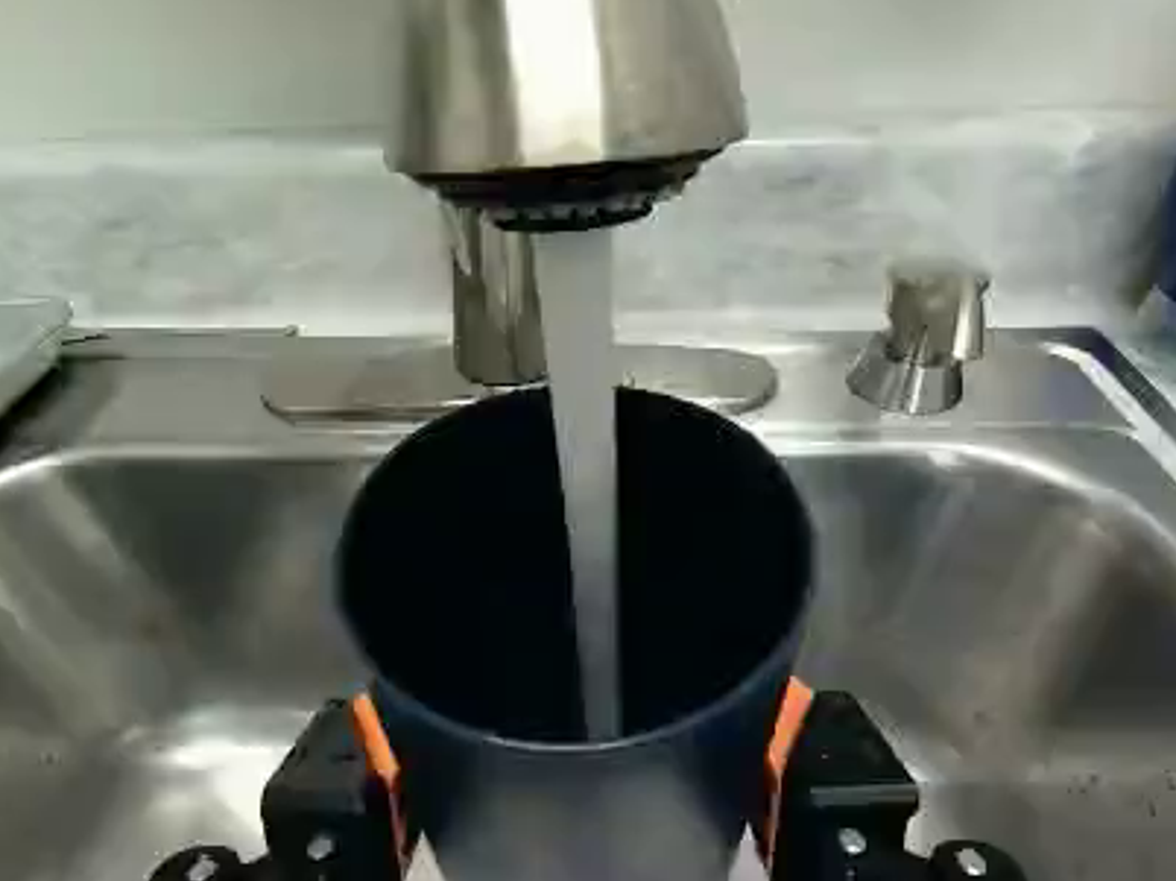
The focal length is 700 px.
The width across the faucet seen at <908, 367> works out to 40 millimeters.
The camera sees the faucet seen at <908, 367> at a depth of 326 millimeters.
